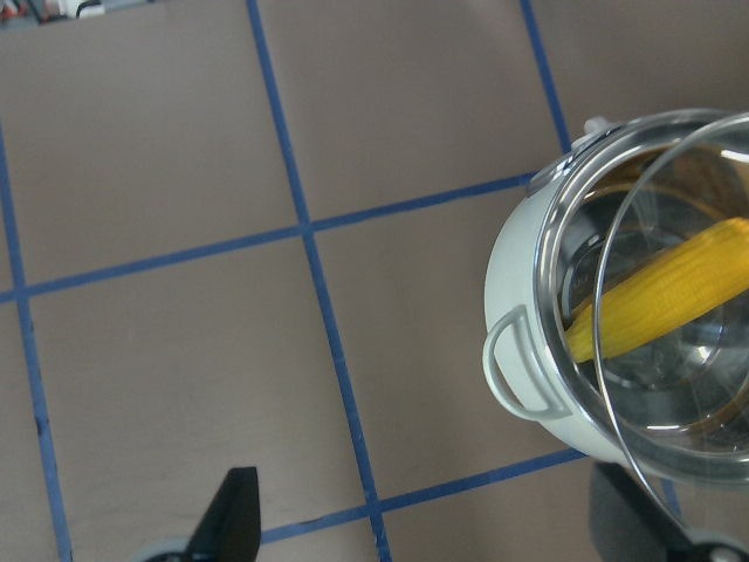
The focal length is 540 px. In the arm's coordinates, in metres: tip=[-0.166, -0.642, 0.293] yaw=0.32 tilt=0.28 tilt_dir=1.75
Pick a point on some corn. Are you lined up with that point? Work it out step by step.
Corn: pixel (698, 274)
Spot straight below the gripper: (379, 414)
Gap right in the picture: about 0.222 m
Gap up in the picture: about 0.099 m
Picture right, in the arm's axes = (cos(yaw), sin(yaw)) = (cos(0.32), sin(0.32)) = (0.949, 0.315)
Picture up, in the arm's axes = (-sin(yaw), cos(yaw)) = (-0.315, 0.949)
Move = gap right * picture right + gap up * picture up = 0.222 * (0.949, 0.315) + 0.099 * (-0.315, 0.949) = (0.179, 0.164) m
New position = tip + move = (-0.166, -0.642) + (0.179, 0.164) = (0.013, -0.478) m
Length of the move = sqrt(0.179^2 + 0.164^2) = 0.243 m
Lined up (within 0.02 m)? 0.243 >= 0.02, so no
